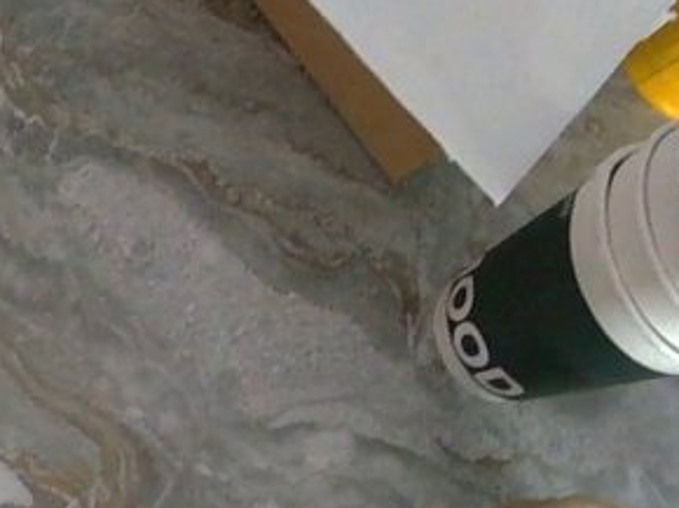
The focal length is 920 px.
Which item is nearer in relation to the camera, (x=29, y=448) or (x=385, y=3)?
(x=29, y=448)

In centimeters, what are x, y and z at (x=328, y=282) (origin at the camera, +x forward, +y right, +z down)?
(39.7, -0.5, 1.2)

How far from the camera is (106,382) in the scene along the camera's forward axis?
326 mm

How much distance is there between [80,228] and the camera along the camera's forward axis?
342 mm

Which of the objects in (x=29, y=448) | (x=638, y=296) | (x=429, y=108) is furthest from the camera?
(x=429, y=108)

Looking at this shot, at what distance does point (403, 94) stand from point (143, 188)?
106 millimetres

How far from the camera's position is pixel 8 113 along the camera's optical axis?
13.52 inches

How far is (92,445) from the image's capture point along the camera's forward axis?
0.315m

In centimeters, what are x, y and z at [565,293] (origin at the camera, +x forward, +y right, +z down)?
(34.7, 8.1, 1.5)

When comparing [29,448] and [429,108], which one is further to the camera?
[429,108]

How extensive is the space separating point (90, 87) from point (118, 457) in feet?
0.491

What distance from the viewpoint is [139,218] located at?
1.174 ft

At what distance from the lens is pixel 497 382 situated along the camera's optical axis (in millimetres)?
396

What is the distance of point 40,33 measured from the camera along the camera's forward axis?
36.4 cm

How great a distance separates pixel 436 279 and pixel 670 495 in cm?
16.0

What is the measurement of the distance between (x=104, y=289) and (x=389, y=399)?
0.131 m

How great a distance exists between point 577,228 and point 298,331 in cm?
11.5

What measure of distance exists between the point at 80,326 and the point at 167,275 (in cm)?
4.3

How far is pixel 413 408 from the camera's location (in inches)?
15.61

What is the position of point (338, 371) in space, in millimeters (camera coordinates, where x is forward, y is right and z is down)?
(383, -1, 49)

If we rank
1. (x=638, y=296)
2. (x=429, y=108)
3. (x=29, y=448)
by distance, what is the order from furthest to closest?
(x=429, y=108), (x=638, y=296), (x=29, y=448)

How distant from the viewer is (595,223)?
1.078ft
